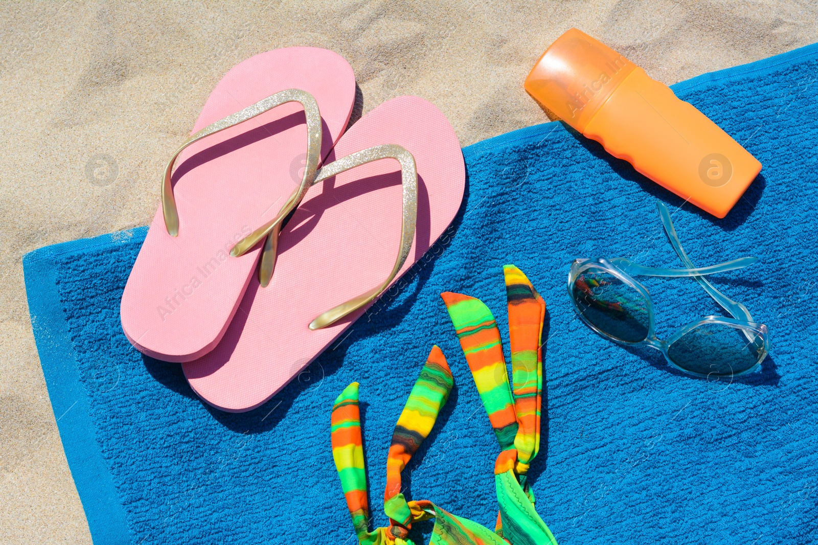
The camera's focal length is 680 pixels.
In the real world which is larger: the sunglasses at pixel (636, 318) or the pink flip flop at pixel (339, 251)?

The pink flip flop.

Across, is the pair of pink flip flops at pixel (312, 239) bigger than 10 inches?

No.

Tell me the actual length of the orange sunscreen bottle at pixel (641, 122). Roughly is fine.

7 inches.

